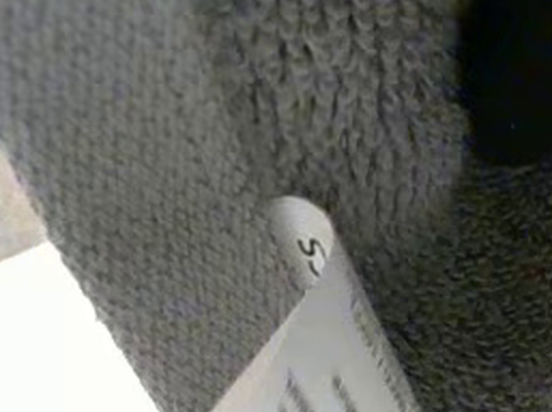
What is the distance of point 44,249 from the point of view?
612 mm

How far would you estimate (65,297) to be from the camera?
511 millimetres

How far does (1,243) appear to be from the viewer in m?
0.620

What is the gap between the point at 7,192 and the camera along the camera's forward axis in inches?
24.15
